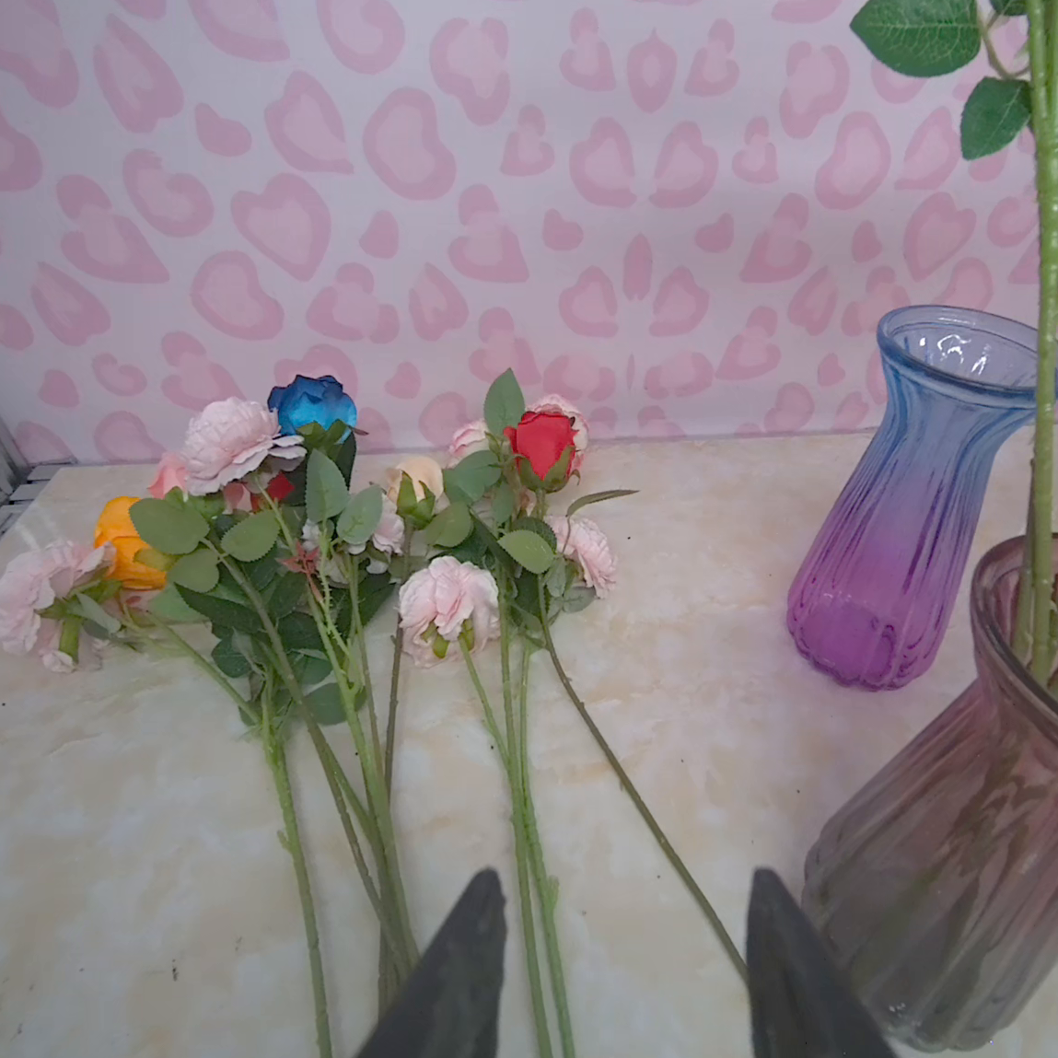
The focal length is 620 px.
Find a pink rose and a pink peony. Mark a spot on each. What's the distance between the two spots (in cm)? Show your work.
Pink rose: at (579, 534), depth ≈ 45.3 cm
Pink peony: at (235, 438), depth ≈ 41.0 cm
Offset across the image ≈ 23.2 cm
Depth offset = 45.3 - 41.0 = 4.3 cm
Distance = √(offset across the image² + depth offset²) = √(23.2² + 4.3²) = 23.6 cm
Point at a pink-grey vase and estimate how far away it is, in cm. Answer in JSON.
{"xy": [959, 871], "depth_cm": 22.7}
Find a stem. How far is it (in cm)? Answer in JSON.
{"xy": [591, 726], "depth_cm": 39.6}
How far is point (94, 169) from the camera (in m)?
0.470
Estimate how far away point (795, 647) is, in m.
0.460
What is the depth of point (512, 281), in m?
0.573
